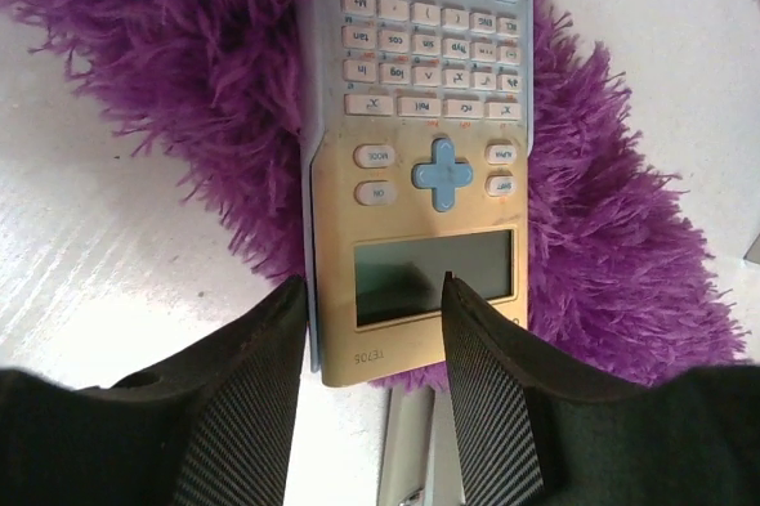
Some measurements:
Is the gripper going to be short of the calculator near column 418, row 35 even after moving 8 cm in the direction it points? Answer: no
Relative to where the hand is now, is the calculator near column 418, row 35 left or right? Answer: right
